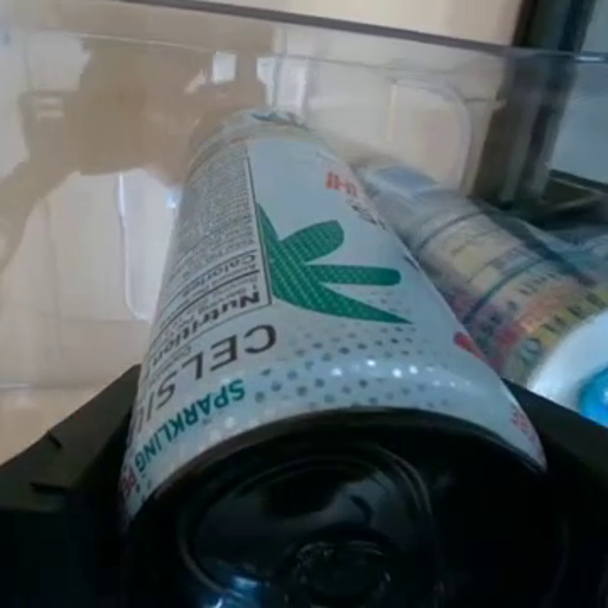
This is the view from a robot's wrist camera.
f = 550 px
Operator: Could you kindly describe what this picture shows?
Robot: A white Celsius drink can with a green leaf-like design lies with its dark base towards the camera, beside a multicoloured cylinder and in front of a clear plastic surface.
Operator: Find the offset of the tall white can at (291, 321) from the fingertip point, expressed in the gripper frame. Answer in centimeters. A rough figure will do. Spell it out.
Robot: left by one centimetre, up by three centimetres, back by three centimetres
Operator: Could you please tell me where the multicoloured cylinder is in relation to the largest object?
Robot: Next to it, on the right
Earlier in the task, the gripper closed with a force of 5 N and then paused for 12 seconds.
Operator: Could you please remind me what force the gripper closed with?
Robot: The gripper closed with a force of 5 N.
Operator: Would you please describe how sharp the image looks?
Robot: Somewhat soft and blurry
